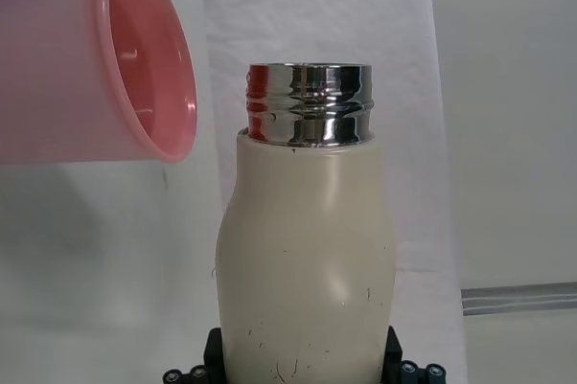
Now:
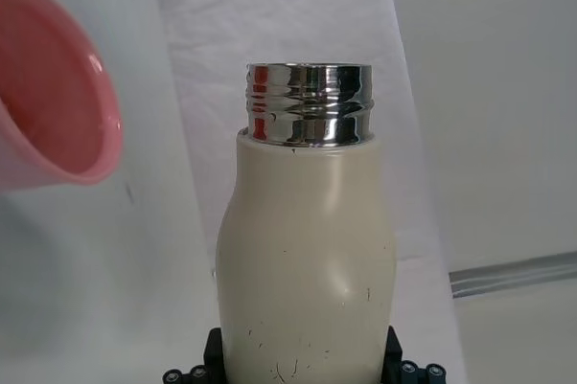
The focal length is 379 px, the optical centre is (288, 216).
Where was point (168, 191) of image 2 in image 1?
[202, 180]
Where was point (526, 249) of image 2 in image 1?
[539, 269]
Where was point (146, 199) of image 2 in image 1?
[183, 186]
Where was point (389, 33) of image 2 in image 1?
[426, 43]
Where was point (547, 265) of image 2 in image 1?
[559, 287]
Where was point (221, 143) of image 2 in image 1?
hidden
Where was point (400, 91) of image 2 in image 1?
[431, 101]
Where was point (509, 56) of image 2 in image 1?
[538, 77]
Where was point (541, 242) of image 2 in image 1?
[554, 264]
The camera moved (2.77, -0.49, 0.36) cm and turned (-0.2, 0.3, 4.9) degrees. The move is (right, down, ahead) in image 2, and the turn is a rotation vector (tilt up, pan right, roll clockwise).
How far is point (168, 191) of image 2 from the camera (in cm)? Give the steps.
Same point in image 1: (202, 180)
Lens distortion: small
Corrected for the turn = (202, 180) rotated by (0.2, -0.3, -4.9) degrees = (197, 186)
Disparity in x = 197 − 168 = 29 px
Pixels from centre = 197 − 288 = -91 px
Depth = (focal length × move right − pixels from centre × move ahead) / disparity = (379 × 2.77 − (-91) × 0.36) / 29 = (1049.83 − (-32.76)) / 29 = 1082.59 / 29 = 37.3 cm
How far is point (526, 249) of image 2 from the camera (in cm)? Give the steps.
Same point in image 1: (539, 269)
Lens distortion: small
Corrected for the turn = (539, 269) rotated by (0.2, -0.3, -4.9) degrees = (540, 246)
Disparity in x = 540 − 526 = 14 px
Pixels from centre = 540 − 288 = 252 px
Depth = (focal length × move right − pixels from centre × move ahead) / disparity = (379 × 2.77 − 252 × 0.36) / 14 = (1049.83 − 90.72) / 14 = 959.11 / 14 = 68.5 cm
